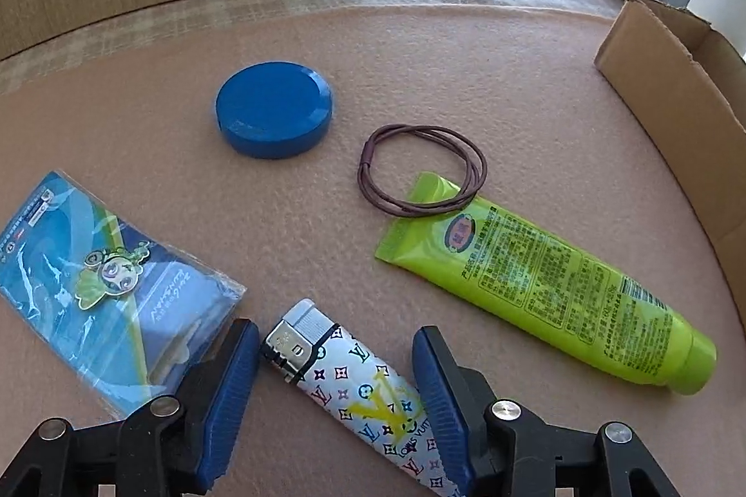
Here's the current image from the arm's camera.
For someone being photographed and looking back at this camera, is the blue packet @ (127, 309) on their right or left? right
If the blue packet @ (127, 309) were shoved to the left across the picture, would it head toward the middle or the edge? the edge
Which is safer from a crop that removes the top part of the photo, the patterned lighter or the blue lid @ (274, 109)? the patterned lighter
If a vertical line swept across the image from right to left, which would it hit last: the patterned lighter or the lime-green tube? the patterned lighter
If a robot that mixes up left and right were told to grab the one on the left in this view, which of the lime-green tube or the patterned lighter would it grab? the lime-green tube
